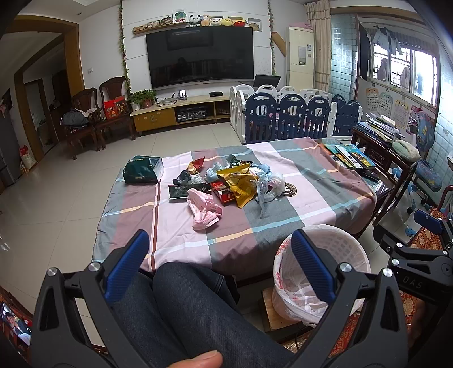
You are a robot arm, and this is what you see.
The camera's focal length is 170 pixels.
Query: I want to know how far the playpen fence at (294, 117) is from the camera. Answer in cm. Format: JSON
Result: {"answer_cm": 175}
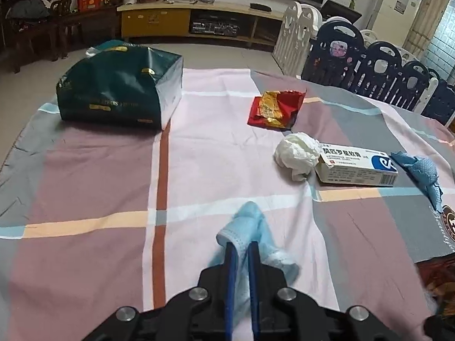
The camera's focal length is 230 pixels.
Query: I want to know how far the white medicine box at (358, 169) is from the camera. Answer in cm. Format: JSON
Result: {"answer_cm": 25}
